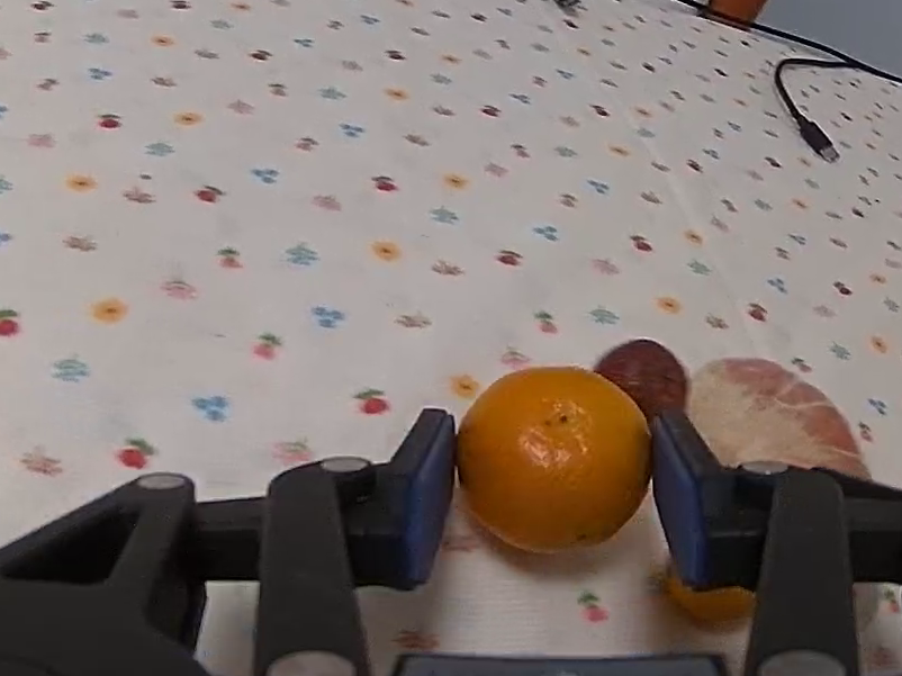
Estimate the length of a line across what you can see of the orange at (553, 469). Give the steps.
Actual size ≈ 3.4 cm
Edge pixels: (553, 367), (553, 550)
Apparent size = 550 - 367 = 183 px
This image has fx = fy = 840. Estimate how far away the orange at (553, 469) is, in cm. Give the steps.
Depth = focal length × actual size / apparent size = 840 × 3.4 / 183 = 15.6 cm
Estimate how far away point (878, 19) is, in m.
1.397
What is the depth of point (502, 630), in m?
0.154
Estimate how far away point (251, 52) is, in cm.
28.4
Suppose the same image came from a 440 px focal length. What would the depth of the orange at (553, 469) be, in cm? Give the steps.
Depth = focal length × actual size / apparent size = 440 × 3.4 / 183 = 8.2 cm
